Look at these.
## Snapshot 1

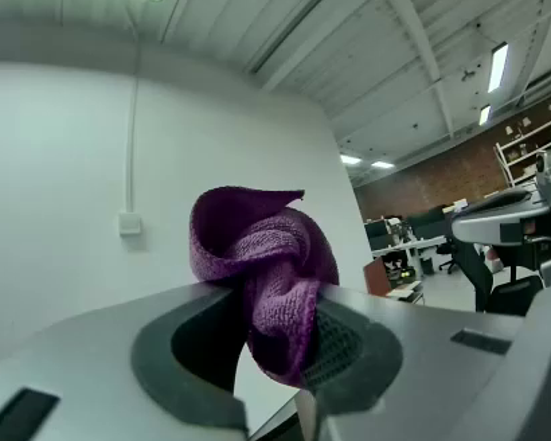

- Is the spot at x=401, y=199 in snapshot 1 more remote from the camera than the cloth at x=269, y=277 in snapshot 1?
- yes
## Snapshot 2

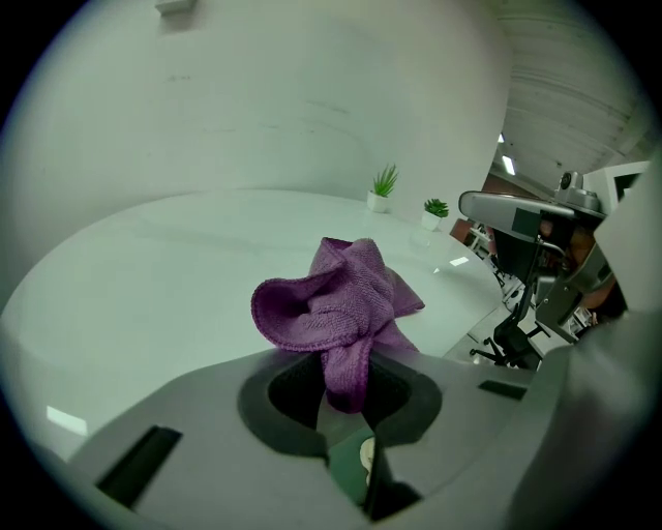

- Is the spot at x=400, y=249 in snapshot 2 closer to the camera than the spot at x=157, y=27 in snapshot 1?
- yes
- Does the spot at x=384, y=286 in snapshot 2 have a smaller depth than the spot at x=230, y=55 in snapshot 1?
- yes
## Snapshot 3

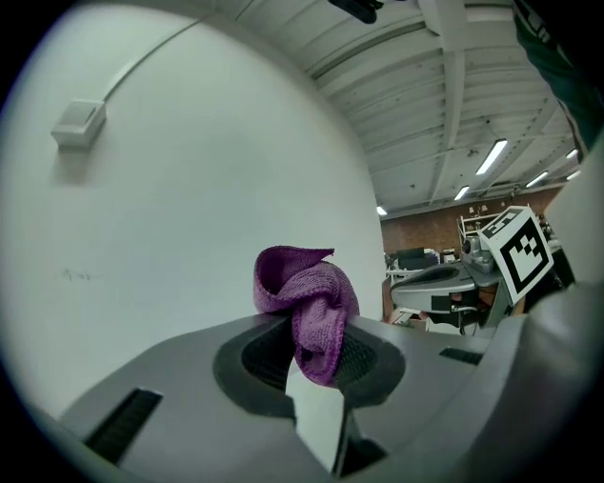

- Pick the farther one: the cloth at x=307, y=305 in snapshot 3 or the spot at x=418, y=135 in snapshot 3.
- the spot at x=418, y=135 in snapshot 3
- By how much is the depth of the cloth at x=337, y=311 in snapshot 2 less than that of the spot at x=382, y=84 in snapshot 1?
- 183cm
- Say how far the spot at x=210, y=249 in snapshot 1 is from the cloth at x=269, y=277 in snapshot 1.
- roughly 3cm
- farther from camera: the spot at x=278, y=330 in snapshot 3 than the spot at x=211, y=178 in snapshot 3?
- no
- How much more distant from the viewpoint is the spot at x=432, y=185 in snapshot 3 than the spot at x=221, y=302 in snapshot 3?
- roughly 256cm
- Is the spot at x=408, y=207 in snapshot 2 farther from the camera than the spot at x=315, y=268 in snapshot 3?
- yes
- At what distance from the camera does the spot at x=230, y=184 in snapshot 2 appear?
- roughly 37cm
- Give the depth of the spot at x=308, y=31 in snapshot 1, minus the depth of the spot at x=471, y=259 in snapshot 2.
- 81cm
